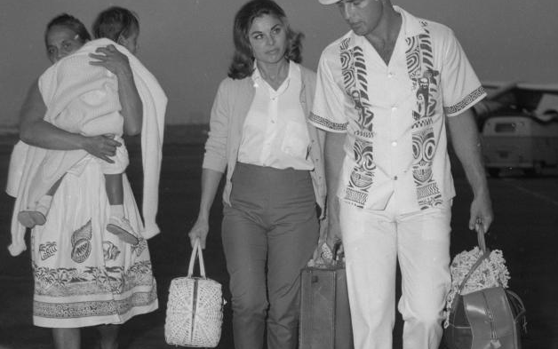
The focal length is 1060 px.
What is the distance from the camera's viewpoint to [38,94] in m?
5.37

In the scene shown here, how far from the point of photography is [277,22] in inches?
199

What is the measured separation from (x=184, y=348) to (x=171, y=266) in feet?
12.6

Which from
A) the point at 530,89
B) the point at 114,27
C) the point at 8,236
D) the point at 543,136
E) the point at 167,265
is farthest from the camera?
the point at 530,89

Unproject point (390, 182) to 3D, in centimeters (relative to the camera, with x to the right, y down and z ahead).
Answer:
(46, 3, 435)

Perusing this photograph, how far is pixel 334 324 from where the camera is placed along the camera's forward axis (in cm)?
471

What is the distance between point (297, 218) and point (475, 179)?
93cm

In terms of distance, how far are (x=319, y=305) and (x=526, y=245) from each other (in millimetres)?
8313

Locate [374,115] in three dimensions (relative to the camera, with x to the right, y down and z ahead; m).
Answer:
(0.39, -0.24, 4.37)

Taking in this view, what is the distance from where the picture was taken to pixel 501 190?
23.8 metres

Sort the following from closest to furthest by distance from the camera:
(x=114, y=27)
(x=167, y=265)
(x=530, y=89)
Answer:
(x=114, y=27)
(x=167, y=265)
(x=530, y=89)

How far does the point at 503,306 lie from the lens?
443 cm

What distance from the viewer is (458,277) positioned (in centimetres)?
455

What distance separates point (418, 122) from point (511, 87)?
38674mm

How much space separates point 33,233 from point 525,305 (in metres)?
4.49

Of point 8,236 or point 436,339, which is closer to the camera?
point 436,339

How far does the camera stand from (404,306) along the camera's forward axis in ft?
14.9

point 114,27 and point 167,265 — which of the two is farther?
point 167,265

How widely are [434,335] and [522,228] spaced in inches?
412

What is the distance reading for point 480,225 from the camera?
15.1 feet

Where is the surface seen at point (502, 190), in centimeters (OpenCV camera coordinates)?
(499, 36, 2384)

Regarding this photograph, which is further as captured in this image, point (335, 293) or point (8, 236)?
point (8, 236)

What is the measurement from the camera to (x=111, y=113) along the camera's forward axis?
17.2ft
